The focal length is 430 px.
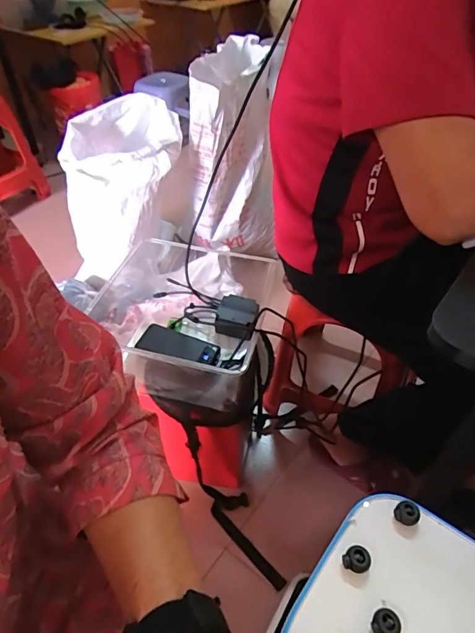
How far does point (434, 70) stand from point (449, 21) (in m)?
0.053

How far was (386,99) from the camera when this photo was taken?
0.493 meters

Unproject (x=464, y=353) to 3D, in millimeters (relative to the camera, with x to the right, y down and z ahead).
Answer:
(180, 30, 345)

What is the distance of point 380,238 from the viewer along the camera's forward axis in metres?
0.705

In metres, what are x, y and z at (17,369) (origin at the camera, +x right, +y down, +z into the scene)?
(-0.130, 0.032, 0.257)

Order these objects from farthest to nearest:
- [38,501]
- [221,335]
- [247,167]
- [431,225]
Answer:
[247,167] > [221,335] > [431,225] > [38,501]

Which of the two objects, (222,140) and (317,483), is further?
(222,140)

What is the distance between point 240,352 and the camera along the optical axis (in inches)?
34.72

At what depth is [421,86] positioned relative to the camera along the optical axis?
456mm

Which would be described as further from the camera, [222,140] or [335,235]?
[222,140]

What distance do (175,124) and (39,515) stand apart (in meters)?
1.156

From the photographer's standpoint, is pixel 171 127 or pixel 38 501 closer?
pixel 38 501

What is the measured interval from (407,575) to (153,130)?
1323 millimetres

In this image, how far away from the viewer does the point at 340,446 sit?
0.998 m

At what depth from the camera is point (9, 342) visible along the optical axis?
0.249 metres

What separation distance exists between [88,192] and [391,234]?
87.6 cm

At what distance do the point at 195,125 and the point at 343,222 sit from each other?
0.707 metres

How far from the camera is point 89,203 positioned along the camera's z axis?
4.098ft

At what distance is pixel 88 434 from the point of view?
314mm

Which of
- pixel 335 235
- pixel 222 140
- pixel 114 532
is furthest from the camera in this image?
pixel 222 140

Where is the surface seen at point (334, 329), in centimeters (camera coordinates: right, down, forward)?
(30.9, 4.0, 137.7)

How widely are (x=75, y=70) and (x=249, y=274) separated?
160.2cm

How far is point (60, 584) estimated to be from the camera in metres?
0.372
